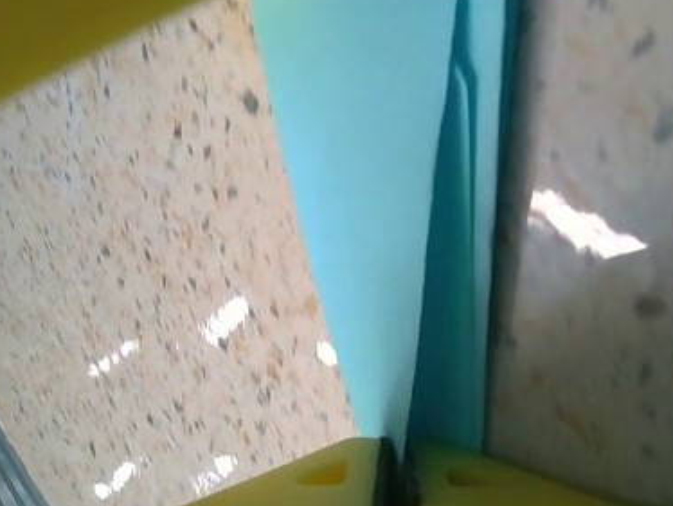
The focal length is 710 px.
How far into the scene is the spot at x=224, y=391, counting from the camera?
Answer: 13.4 cm
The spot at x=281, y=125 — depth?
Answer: 9.4 cm
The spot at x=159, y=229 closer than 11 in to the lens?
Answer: yes
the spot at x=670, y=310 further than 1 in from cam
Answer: yes
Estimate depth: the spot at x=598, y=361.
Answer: 7.0 cm
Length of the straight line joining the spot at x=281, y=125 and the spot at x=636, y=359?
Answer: 5.3 cm
